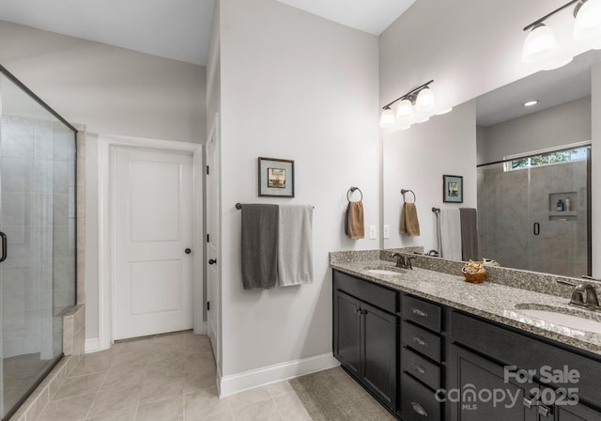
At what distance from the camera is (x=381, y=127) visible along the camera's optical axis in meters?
2.53

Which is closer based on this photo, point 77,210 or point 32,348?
point 32,348

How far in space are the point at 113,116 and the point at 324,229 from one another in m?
2.48

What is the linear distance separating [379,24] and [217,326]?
3.04m

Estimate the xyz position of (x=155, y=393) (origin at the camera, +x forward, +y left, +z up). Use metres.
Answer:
(2.01, 1.09, -1.38)

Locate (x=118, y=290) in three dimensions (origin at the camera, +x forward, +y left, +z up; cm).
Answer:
(287, 195, -86)

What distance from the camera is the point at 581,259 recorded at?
134cm

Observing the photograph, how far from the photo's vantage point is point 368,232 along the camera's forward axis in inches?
98.3

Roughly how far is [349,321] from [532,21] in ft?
7.34

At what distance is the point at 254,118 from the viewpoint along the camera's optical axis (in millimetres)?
2096

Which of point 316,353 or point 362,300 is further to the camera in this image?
point 316,353

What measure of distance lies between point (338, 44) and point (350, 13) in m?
0.25

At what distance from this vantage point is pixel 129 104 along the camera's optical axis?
283 cm

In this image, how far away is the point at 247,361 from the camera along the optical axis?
6.74 ft

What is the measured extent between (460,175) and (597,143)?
71cm

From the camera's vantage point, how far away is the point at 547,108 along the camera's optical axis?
149 centimetres

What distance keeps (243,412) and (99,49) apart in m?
3.57

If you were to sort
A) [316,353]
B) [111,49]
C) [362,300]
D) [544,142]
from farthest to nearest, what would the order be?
[111,49] → [316,353] → [362,300] → [544,142]

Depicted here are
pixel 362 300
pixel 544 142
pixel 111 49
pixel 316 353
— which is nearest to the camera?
pixel 544 142

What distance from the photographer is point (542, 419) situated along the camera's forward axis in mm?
958

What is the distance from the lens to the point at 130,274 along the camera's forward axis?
2918mm

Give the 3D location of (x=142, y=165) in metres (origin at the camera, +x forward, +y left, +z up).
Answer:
(2.97, 1.76, 0.50)

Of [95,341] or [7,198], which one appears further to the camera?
[95,341]
